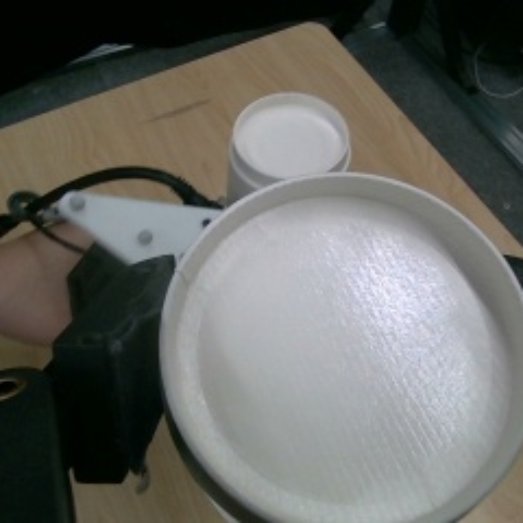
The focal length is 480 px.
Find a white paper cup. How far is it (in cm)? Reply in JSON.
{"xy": [288, 142], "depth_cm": 23.5}
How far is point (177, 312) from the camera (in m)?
0.081
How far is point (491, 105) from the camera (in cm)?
149.0
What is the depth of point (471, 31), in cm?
157.4
